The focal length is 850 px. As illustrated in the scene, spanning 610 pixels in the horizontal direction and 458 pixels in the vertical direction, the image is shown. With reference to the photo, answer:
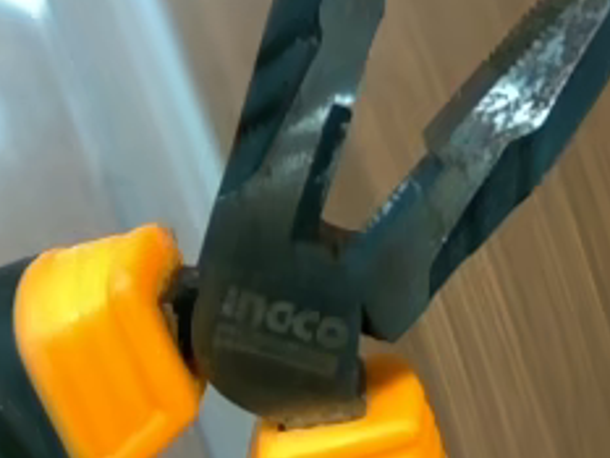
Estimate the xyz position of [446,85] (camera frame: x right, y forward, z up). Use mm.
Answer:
(58, 348, 58)

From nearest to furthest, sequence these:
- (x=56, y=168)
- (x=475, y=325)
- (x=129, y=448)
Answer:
(x=129, y=448), (x=56, y=168), (x=475, y=325)

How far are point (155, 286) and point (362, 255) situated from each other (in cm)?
1.8

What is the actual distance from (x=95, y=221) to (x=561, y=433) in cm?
20.0

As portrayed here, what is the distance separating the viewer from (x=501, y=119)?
75 mm

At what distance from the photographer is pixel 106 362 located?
0.231ft

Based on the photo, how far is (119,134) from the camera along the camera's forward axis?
30.4 cm

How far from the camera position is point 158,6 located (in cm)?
31.7

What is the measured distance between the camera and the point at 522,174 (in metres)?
0.07

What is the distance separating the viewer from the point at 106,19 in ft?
1.02

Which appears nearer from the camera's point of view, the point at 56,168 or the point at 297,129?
the point at 297,129

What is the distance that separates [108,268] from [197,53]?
255mm

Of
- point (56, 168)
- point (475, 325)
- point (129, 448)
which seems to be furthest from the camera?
point (475, 325)

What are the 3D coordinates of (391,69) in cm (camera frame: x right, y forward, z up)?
(3.5, 34.1, 6.3)

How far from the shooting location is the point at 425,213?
0.07 m

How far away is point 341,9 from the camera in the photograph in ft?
0.24

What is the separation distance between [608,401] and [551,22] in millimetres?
303

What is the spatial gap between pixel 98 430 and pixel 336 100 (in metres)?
0.03

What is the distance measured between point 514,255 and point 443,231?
0.915ft

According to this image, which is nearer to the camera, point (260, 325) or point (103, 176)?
point (260, 325)

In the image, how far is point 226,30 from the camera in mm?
323

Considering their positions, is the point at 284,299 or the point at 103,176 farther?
the point at 103,176

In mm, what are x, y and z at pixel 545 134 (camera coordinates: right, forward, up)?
(21, 75, 8)
